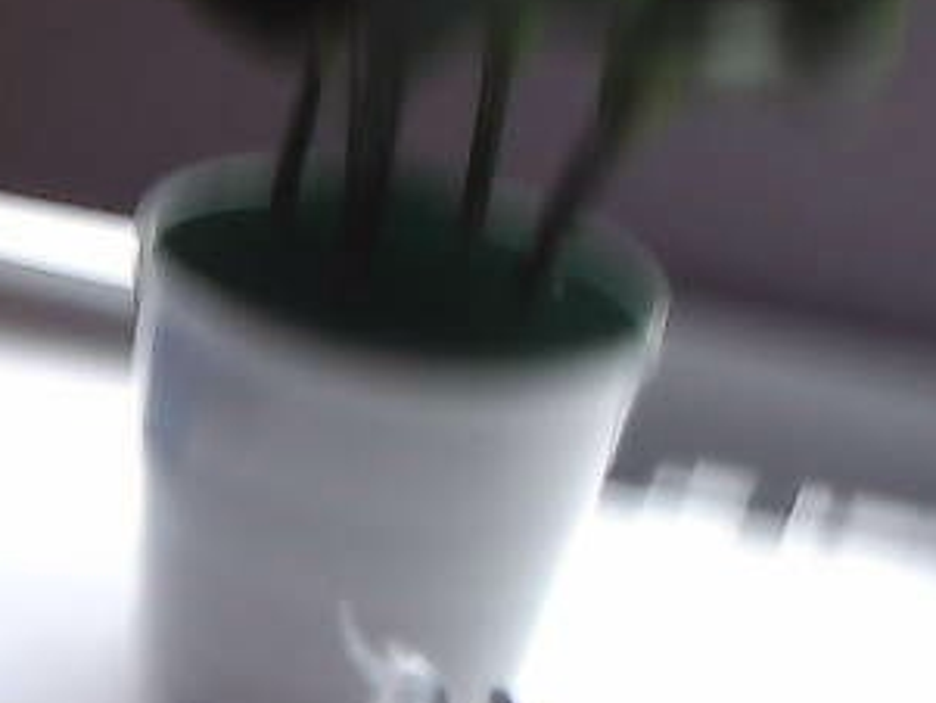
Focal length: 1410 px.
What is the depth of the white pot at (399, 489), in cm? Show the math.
Physical size ≈ 12.1 cm
Opposite edges: (146, 445), (566, 534)
Size in the image = √((566 - 146)² + (534 - 445)²) = 429 px
Depth = focal length · physical size / size in the image = 1410 · 12.1 / 429 = 39.8 cm
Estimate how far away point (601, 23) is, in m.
0.329
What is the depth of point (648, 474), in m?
0.641
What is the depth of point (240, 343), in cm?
36.5
